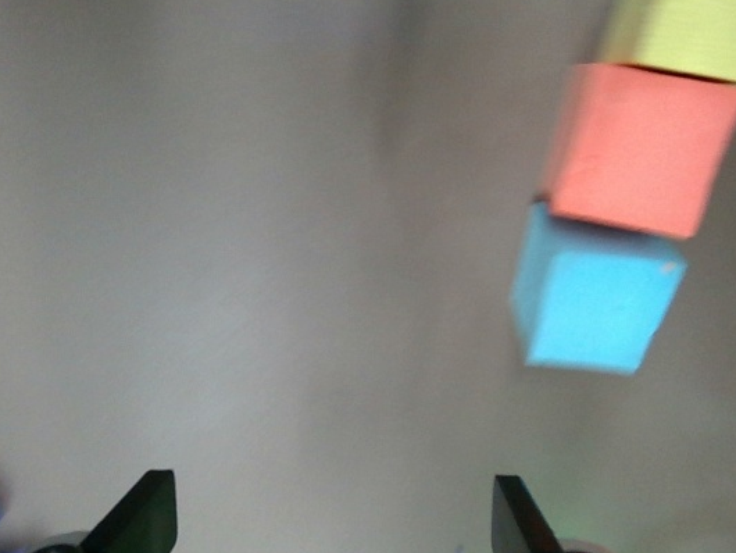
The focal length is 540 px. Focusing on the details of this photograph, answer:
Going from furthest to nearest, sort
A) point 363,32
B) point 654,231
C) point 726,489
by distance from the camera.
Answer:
point 726,489 > point 363,32 > point 654,231

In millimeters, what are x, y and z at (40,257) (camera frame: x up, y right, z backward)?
(11, -191, -313)

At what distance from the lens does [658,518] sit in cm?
38.6

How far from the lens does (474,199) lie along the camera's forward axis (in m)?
0.298

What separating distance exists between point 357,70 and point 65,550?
0.237 m

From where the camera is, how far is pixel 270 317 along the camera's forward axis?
12.84 inches

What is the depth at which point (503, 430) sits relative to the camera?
35.6 centimetres

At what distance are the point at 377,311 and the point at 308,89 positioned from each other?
13.0 centimetres

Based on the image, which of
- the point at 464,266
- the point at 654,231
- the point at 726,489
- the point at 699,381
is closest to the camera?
the point at 654,231

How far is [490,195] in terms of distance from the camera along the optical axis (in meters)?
0.296

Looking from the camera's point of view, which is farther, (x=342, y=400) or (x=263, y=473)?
(x=263, y=473)

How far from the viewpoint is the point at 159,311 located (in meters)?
0.325

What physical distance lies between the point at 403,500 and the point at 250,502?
0.364 feet

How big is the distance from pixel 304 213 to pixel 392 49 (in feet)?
0.314

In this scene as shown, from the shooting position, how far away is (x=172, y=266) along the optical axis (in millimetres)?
314

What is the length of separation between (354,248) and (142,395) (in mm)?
173

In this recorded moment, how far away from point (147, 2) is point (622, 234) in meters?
0.255

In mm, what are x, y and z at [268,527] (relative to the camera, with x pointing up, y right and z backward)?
(-187, -74, -392)

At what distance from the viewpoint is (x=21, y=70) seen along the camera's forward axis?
27.5cm

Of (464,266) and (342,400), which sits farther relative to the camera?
(342,400)

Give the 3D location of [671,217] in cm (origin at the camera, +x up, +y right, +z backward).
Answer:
(2.6, 13.2, -23.4)

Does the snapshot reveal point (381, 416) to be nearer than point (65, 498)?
Yes

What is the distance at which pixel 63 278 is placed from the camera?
317mm
